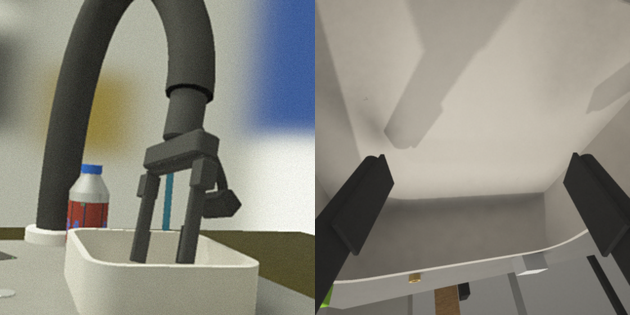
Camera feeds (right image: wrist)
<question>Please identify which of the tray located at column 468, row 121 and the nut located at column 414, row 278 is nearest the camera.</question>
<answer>Closer: the tray</answer>
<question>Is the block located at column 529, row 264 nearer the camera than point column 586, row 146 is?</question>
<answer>no</answer>
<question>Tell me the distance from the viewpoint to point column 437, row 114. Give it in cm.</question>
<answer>9.7 cm or so.</answer>
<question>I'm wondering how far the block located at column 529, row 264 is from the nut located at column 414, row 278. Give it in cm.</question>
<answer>Close to 22.6 cm.</answer>
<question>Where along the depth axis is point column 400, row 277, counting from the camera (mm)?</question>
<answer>Approximately 347 mm.</answer>
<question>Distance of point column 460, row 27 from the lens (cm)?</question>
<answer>I'd say 7.0 cm.</answer>
